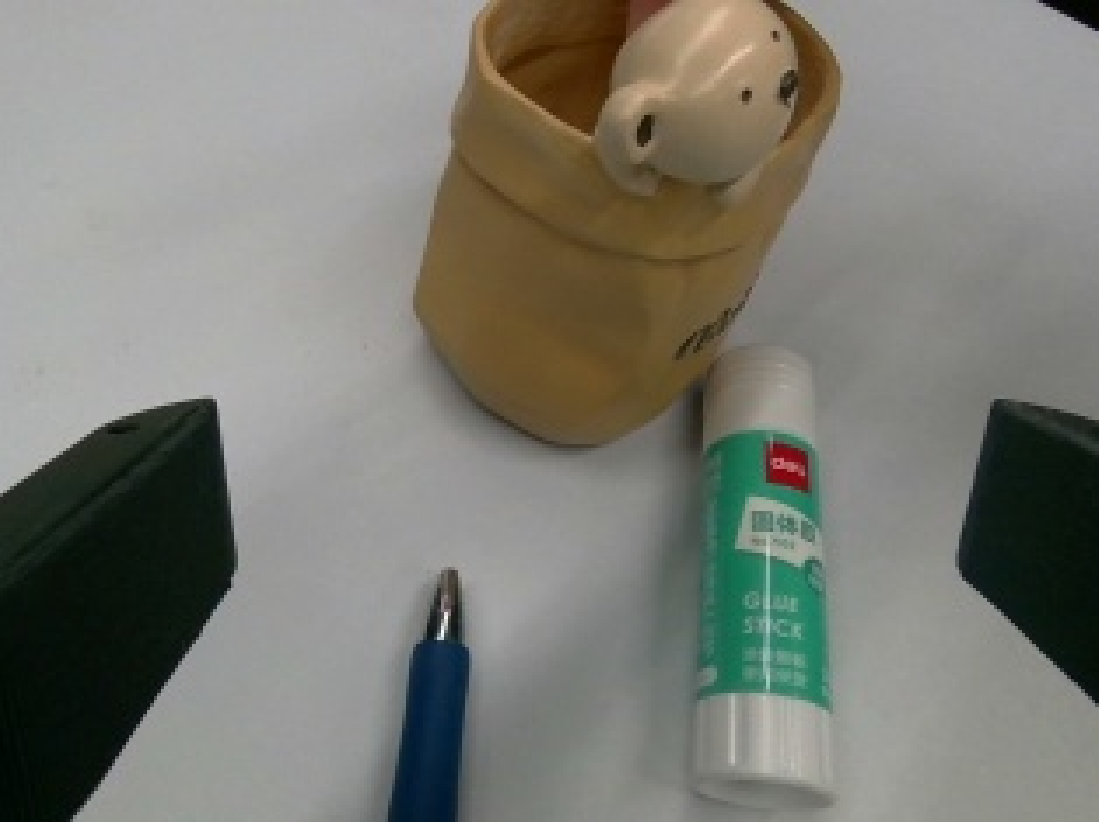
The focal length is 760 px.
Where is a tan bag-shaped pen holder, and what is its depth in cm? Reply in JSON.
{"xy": [586, 285], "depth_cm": 14.3}
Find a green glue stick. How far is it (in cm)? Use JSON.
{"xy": [764, 767], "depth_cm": 12.6}
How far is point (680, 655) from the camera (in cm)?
15.9
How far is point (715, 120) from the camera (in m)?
0.11
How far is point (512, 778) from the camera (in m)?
0.14
